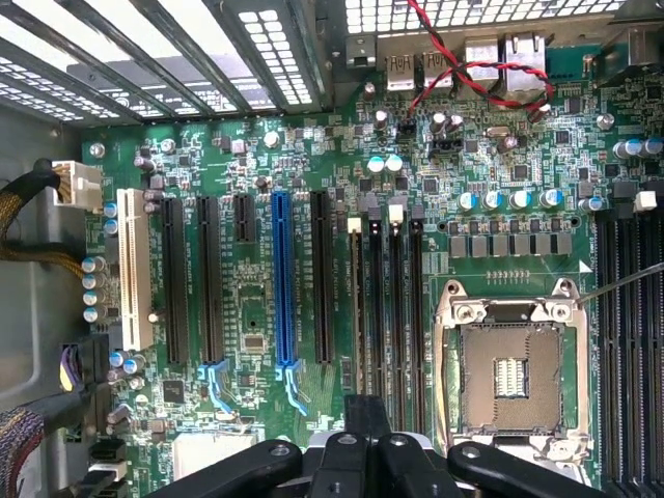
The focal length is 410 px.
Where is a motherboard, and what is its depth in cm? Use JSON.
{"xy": [298, 264], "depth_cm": 22.2}
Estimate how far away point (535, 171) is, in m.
0.209
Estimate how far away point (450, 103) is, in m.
0.211
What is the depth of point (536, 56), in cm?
17.9
